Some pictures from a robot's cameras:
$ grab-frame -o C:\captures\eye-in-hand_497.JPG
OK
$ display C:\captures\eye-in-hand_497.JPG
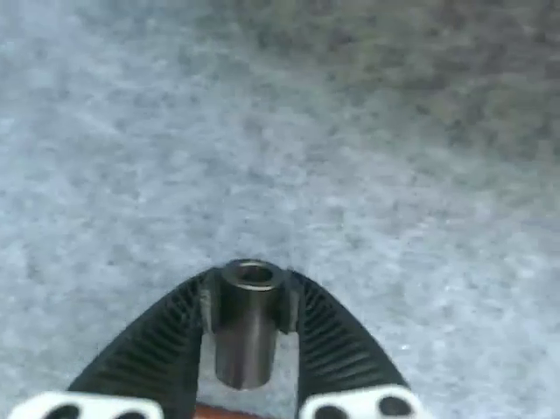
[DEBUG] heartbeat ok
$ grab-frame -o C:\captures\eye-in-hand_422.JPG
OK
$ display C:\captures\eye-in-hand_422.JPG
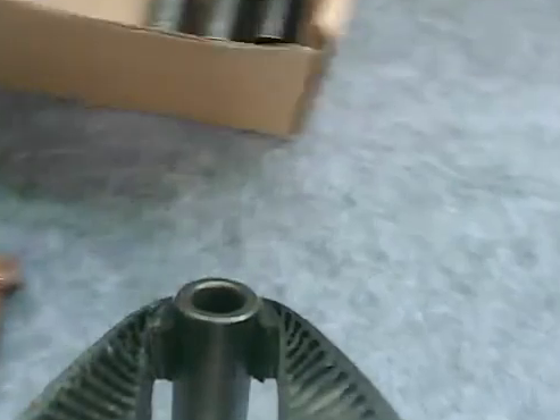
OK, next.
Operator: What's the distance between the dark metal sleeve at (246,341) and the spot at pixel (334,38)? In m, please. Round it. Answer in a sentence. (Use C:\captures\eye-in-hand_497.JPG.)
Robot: The real-world distance between the dark metal sleeve at (246,341) and the spot at pixel (334,38) is approximately 0.08 meters.
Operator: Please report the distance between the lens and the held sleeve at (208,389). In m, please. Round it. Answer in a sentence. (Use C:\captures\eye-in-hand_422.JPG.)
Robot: The camera sees the held sleeve at (208,389) at a depth of 0.11 meters.
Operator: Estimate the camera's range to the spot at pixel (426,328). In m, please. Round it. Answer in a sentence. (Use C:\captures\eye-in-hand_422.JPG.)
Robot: By my estimate, the spot at pixel (426,328) is 0.18 meters from the camera.
